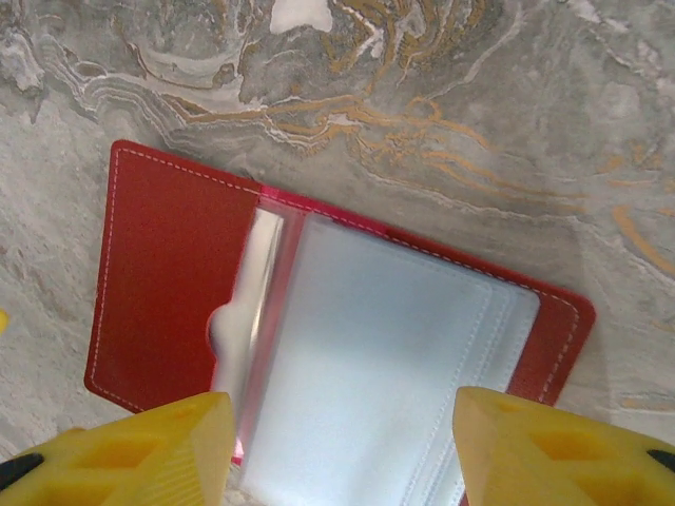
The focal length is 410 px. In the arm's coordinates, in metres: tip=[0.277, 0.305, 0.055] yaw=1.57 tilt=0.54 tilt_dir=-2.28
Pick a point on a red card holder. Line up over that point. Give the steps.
Red card holder: at (179, 215)
Going straight down, the gripper lands at: (385, 364)
Offset right in the image ≈ -0.072 m
Offset up in the image ≈ 0.044 m
Image right, in the arm's axes = (cos(yaw), sin(yaw)) = (cos(1.57), sin(1.57)) = (0.001, 1.000)
Image up, in the arm's axes = (-sin(yaw), cos(yaw)) = (-1.000, 0.001)
Move = offset right × image right + offset up × image up = -0.072 × (0.001, 1.000) + 0.044 × (-1.000, 0.001) = (-0.044, -0.072) m
New position = tip + move = (0.277, 0.305) + (-0.044, -0.072) = (0.233, 0.233) m
Distance to move = √((-0.044)² + (-0.072)²) = 0.084 m
Lined up before the move (within 0.02 m)? 0.084 ≥ 0.02, so no
